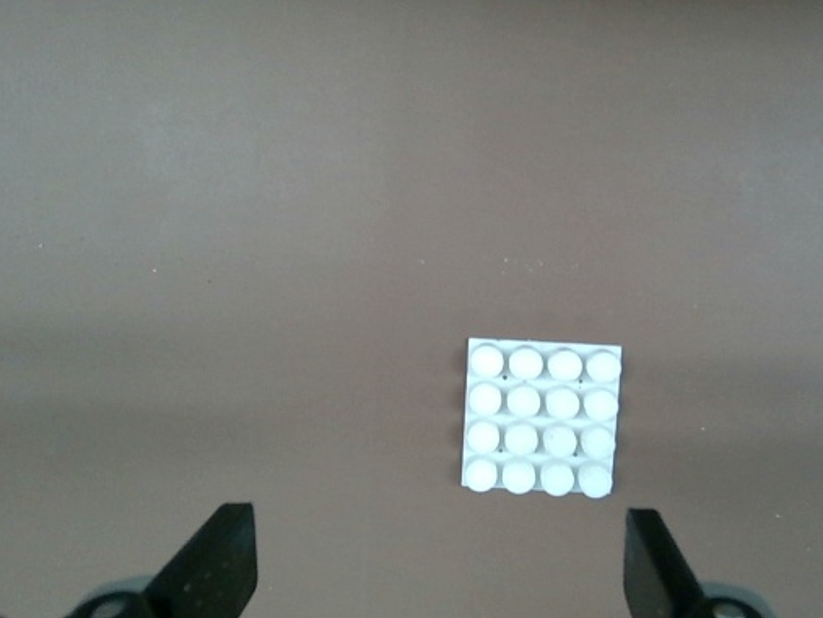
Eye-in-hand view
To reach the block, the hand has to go right.
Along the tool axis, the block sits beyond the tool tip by 0.353 m.
